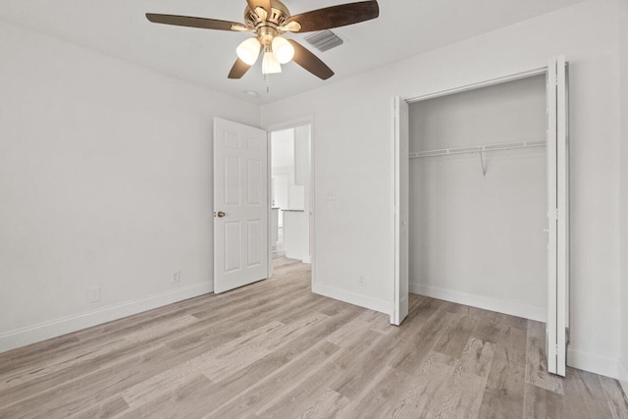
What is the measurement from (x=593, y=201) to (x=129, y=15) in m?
3.69

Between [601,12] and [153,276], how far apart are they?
4.53 meters

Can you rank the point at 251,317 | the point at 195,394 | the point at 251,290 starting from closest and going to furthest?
the point at 195,394, the point at 251,317, the point at 251,290

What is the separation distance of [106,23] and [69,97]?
0.79 metres

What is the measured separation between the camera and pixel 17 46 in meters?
2.31

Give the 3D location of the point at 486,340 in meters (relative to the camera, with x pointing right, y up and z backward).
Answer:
(1.45, -1.11, -2.40)

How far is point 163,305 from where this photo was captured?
3.21 metres

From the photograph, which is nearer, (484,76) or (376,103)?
(484,76)

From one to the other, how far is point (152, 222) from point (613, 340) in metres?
4.08

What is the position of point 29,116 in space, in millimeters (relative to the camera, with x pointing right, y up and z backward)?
(-2379, 781, -2383)

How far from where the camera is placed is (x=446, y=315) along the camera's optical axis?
2920 mm

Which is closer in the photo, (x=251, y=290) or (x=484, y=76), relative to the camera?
(x=484, y=76)

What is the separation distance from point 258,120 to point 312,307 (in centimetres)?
280

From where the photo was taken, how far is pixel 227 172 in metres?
3.67

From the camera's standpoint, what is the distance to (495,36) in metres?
2.41

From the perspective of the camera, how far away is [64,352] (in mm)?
2252

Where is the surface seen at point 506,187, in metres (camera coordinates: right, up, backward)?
(2.01, 0.22, -2.96)

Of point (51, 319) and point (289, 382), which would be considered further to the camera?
point (51, 319)

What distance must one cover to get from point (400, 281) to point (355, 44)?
226 centimetres

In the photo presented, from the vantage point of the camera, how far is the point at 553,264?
1.94 m

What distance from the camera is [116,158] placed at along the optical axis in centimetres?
287

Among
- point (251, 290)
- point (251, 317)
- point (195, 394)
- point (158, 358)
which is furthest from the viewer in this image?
point (251, 290)

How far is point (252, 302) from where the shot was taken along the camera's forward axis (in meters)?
3.30
